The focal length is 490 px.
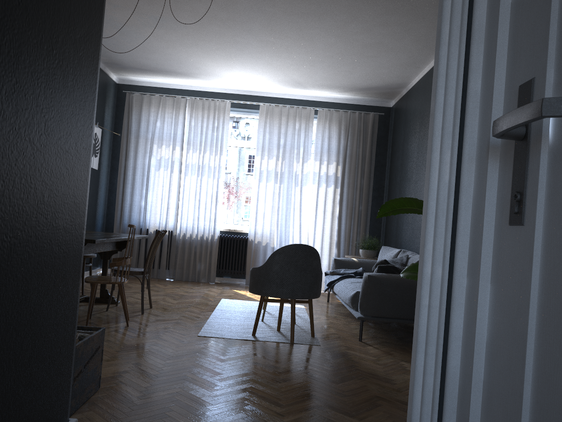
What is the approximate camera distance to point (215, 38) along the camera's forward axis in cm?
551

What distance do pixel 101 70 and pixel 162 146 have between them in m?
1.34

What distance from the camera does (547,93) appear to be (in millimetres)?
657

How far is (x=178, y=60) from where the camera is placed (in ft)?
20.9

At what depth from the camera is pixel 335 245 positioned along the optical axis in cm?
738

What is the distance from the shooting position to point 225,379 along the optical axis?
2.91m

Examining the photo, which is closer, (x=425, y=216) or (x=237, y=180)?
(x=425, y=216)

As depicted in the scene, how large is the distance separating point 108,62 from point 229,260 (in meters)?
3.32

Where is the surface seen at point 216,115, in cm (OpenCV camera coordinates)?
(-98, -157, 741)

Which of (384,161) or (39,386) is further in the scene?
(384,161)

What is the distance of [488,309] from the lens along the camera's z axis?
771 millimetres

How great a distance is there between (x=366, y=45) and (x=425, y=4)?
110 centimetres

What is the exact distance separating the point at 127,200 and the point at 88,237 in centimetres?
362

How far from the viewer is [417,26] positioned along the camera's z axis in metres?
4.78

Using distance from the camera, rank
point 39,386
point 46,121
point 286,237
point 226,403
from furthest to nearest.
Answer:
1. point 286,237
2. point 226,403
3. point 39,386
4. point 46,121

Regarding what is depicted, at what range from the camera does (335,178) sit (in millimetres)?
7437

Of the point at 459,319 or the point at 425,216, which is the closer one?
the point at 459,319

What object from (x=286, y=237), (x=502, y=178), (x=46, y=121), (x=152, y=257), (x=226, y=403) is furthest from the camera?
(x=286, y=237)

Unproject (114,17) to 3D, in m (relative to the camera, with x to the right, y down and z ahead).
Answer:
(-1.76, -2.13, 5.16)

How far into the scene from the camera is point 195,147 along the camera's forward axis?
290 inches

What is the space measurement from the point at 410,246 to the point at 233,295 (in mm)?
2324

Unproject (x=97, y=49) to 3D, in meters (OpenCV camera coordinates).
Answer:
(-0.74, -0.68, 1.97)

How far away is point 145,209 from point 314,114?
9.64ft
